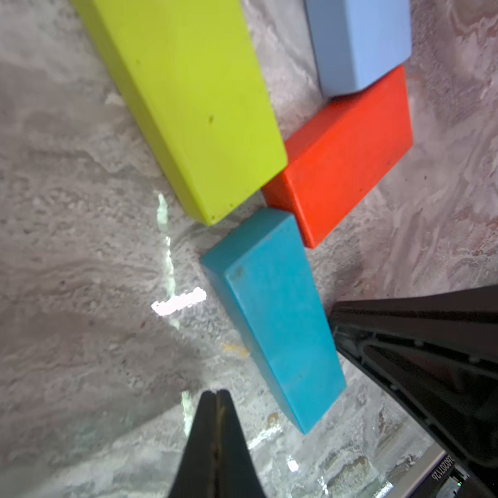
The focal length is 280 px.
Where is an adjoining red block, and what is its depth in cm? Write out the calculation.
Pixel: (350, 144)
Opposite edges: (285, 210), (406, 85)
Span in pixels = √((406 - 285)² + (210 - 85)²) = 174 px
Real span ≈ 6.0 cm
Distance from the camera = focal length · real span / span in pixels = 280 · 6.0 / 174 = 9.7 cm
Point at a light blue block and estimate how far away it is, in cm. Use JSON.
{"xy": [256, 265], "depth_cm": 8.2}
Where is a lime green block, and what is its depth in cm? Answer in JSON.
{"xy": [176, 47], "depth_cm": 5.7}
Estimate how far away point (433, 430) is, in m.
0.111
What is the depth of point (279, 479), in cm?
14.6
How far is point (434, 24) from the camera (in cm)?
11.9
